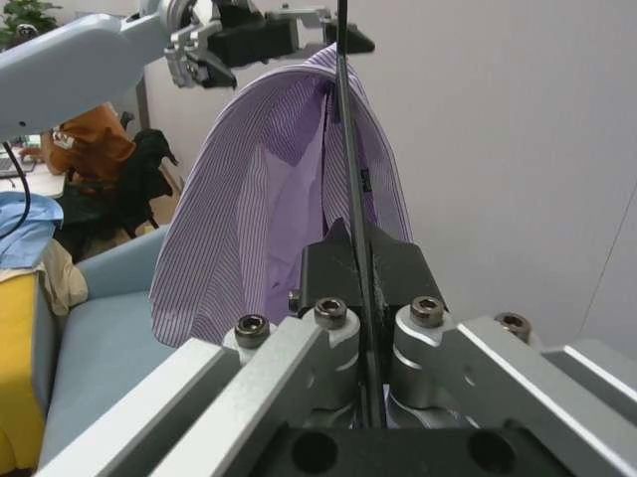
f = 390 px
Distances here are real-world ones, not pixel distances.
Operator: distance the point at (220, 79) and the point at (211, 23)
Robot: 0.051 m
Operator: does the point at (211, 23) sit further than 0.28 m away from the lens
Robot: yes
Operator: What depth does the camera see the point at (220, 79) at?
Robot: 0.373 m
